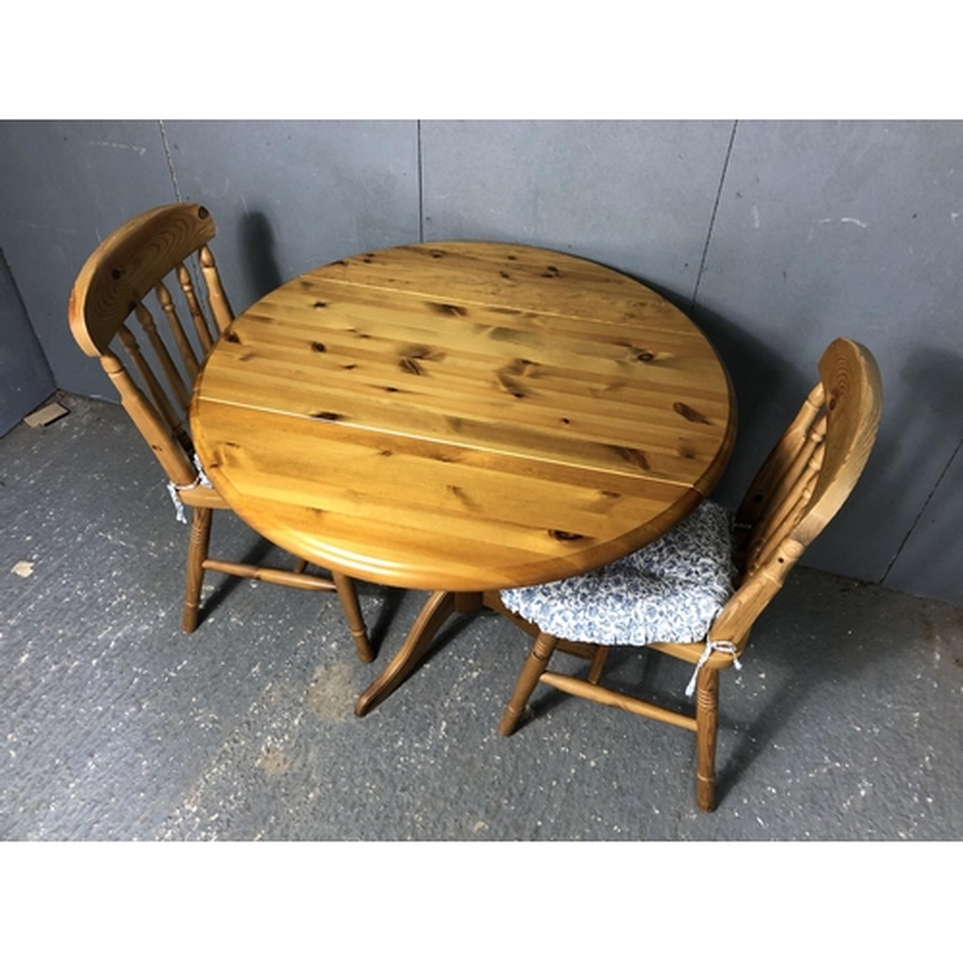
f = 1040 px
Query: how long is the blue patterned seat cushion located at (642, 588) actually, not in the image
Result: Approximately 1.2 ft.
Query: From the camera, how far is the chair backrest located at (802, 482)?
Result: Approximately 5.6 ft.
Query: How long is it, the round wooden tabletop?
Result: Approximately 3.0 ft.
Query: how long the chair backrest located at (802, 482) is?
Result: Approximately 1.7 ft.
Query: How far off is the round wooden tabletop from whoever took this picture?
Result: Approximately 5.7 ft.
